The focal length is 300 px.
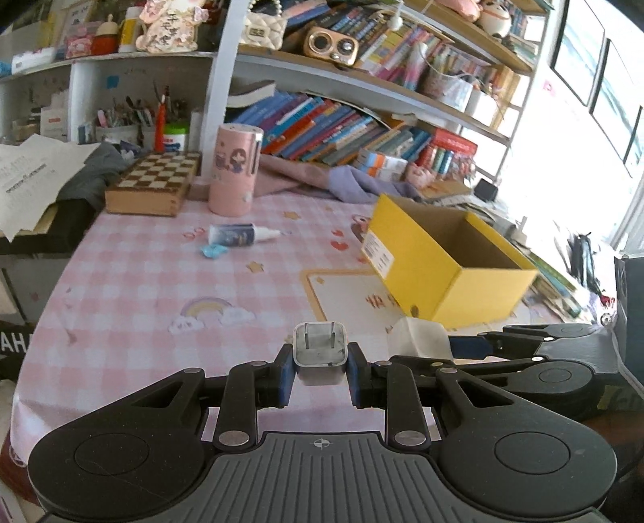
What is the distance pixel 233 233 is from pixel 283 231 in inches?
4.65

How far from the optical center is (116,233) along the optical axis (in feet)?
1.334

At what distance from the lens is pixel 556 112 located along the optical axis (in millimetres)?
1097

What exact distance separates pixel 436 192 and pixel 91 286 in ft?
2.926

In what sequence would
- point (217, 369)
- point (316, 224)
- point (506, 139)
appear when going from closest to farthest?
point (217, 369), point (316, 224), point (506, 139)

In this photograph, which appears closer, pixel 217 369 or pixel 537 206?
pixel 217 369

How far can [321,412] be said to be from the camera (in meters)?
0.280

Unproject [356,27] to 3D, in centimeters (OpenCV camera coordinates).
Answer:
(8.8, -66.7, 59.0)

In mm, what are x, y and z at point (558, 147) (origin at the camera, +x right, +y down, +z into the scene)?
(1386, -768, 1242)

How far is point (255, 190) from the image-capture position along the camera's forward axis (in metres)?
0.622

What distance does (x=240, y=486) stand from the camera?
0.147ft

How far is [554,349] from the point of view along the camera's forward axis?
0.144 metres

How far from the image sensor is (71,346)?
234 mm

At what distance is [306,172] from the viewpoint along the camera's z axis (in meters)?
0.675

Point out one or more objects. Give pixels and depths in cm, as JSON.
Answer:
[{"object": "white plug", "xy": [320, 350], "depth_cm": 13.4}]

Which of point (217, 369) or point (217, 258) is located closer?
point (217, 369)

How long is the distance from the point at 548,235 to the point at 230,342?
5.645 ft

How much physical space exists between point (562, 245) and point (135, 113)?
7.123 ft
